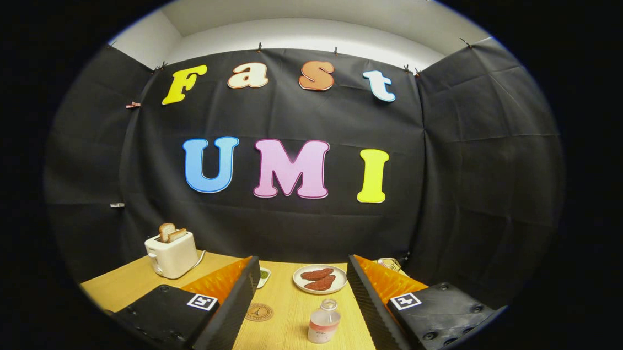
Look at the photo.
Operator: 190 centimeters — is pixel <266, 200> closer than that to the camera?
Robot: Yes.
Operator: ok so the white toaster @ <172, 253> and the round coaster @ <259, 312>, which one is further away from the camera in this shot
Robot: The white toaster.
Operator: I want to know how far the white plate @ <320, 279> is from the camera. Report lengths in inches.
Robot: 21.3 inches.
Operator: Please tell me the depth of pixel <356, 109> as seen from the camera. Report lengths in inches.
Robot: 35.5 inches.
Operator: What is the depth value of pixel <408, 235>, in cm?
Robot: 88.1 centimeters.
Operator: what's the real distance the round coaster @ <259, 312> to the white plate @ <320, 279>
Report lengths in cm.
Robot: 26.8 centimeters.
